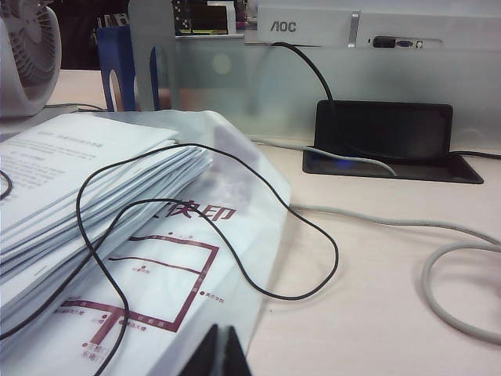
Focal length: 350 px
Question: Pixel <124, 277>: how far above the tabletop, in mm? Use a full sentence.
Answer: Measured up from the tabletop, pixel <124, 277> is at 30 millimetres.

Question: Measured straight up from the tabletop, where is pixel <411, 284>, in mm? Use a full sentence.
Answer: Measured up from the tabletop, pixel <411, 284> is at 0 millimetres.

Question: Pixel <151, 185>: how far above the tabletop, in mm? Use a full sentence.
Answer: Measured up from the tabletop, pixel <151, 185> is at 68 millimetres.

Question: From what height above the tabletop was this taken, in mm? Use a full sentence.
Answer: The lens's height over the tabletop is 242 millimetres.

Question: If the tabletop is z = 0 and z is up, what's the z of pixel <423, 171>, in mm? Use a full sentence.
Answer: Pixel <423, 171> is 0 millimetres above the tabletop.

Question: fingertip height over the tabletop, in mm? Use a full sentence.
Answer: To bring its tips level with the tabletop, the hand must descend 163 millimetres.

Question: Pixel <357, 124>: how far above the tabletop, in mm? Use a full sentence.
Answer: Relative to the tabletop, the height of pixel <357, 124> is 45 millimetres.

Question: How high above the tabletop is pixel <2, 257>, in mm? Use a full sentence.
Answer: Pixel <2, 257> is 77 millimetres above the tabletop.

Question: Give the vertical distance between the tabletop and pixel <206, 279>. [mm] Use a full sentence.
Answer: Measured up from the tabletop, pixel <206, 279> is at 24 millimetres.

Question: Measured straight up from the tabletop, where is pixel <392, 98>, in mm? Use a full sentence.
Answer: Relative to the tabletop, the height of pixel <392, 98> is 81 millimetres.

